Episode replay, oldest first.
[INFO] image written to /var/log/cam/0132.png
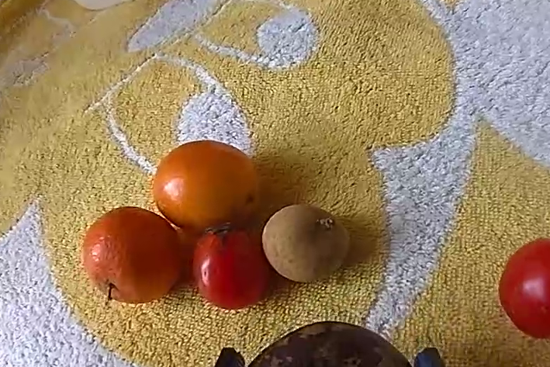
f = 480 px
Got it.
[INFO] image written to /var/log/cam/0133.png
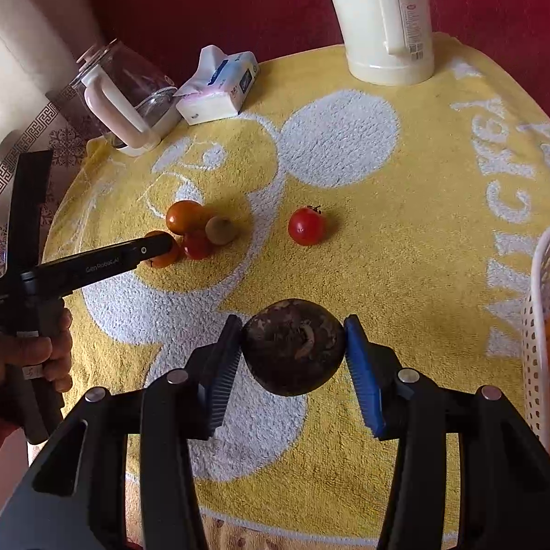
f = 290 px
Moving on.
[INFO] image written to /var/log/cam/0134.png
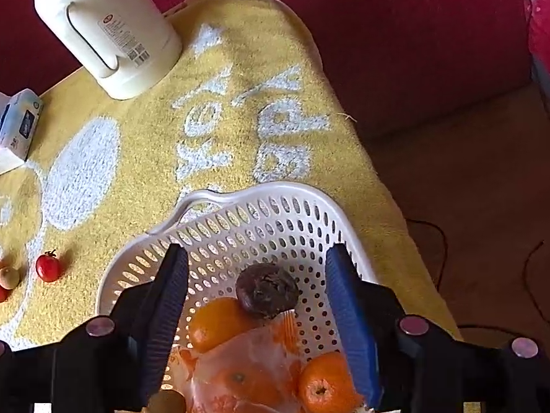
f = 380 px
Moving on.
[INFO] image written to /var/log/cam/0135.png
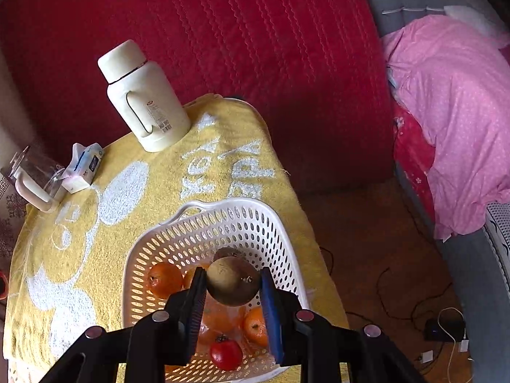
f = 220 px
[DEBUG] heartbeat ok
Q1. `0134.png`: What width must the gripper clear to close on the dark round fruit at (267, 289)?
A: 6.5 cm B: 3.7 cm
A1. B

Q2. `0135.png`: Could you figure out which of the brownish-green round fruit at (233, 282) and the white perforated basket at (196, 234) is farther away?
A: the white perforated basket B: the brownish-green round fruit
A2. A

